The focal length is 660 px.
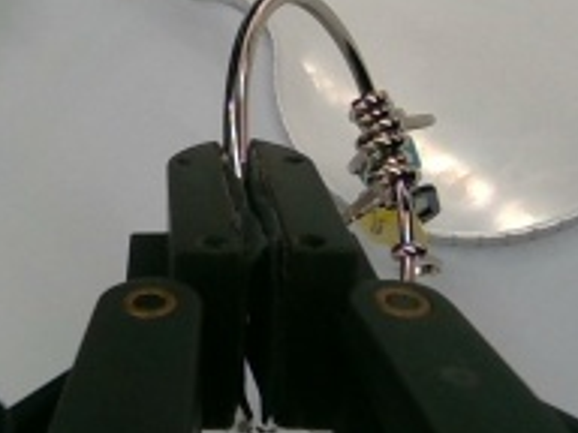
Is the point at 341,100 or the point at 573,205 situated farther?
the point at 341,100

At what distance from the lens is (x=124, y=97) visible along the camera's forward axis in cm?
35.1

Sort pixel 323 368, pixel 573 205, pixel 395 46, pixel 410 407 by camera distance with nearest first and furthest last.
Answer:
pixel 410 407 < pixel 323 368 < pixel 573 205 < pixel 395 46

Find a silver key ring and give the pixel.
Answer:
[236,94]

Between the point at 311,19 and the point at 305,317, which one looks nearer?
the point at 305,317

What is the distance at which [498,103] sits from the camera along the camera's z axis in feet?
0.958

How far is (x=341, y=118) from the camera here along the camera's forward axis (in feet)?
1.005

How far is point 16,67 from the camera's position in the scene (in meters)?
0.375

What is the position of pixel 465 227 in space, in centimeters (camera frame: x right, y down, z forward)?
(7.0, 0.4, 28.4)

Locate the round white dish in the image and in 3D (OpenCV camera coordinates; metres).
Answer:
[519, 25], at (0.099, -0.084, 0.297)

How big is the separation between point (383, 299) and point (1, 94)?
35.8 cm

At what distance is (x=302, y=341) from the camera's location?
0.082 m

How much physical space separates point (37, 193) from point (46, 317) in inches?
2.72

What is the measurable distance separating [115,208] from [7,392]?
11.1cm

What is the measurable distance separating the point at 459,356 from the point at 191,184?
1.74 inches

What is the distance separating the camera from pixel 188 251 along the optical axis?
0.255 ft

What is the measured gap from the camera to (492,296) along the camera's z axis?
0.948ft

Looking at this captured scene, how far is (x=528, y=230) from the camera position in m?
0.279

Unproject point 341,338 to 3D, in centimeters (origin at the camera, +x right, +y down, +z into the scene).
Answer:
(0.6, 1.4, 8.0)
